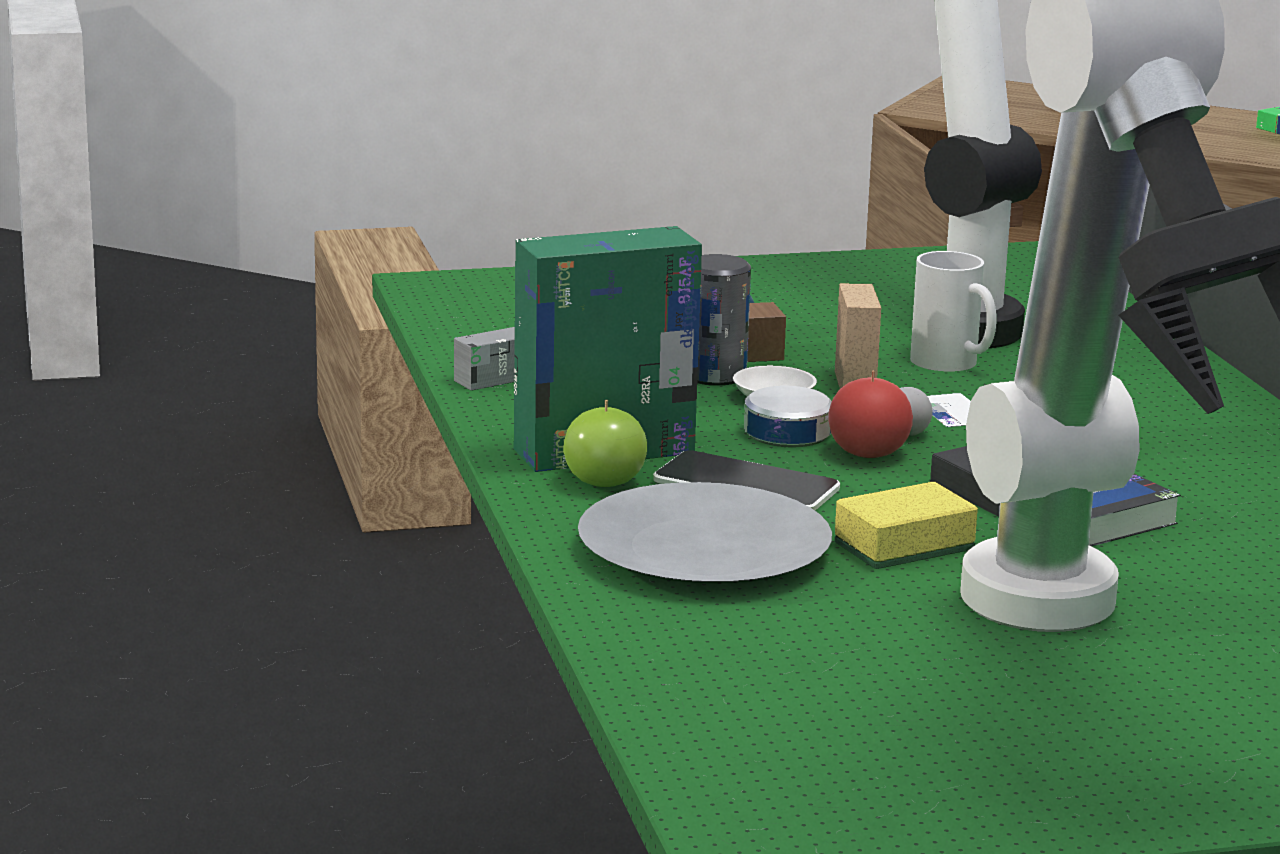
Q: The card near x=950, y=409 is how far from the camera?
A: ~8 feet
Q: Of the spot at pixel x=1247, y=236 and the box near x=857, y=333, which has the smaller depth?
A: the spot at pixel x=1247, y=236
Q: The phone near x=748, y=476 and the box near x=857, y=333: distance?
A: ~1 foot
